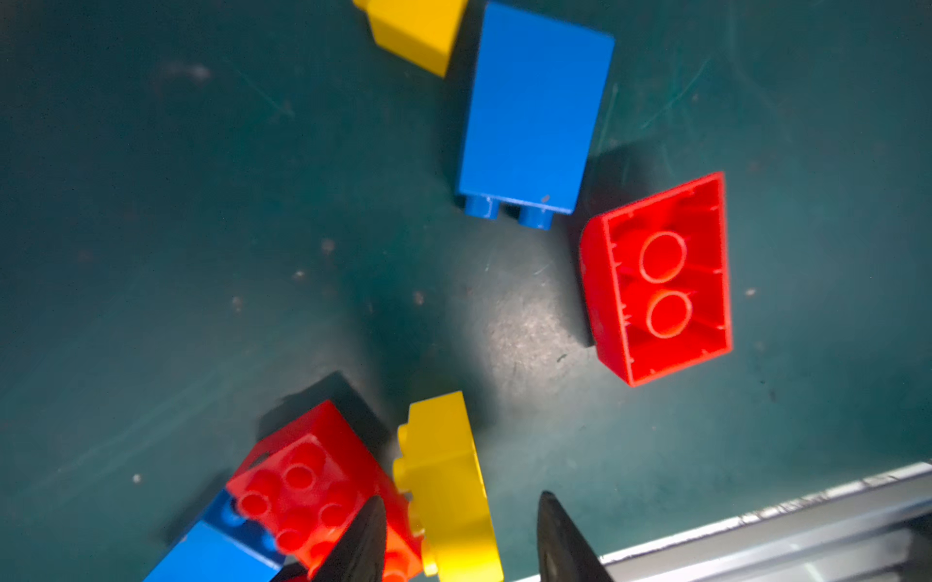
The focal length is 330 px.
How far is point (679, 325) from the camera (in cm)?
9.1
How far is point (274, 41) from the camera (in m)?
0.084
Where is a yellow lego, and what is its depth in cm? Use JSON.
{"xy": [435, 469], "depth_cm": 8.8}
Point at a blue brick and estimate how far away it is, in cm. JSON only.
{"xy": [541, 67], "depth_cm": 7.7}
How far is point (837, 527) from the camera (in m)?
0.156
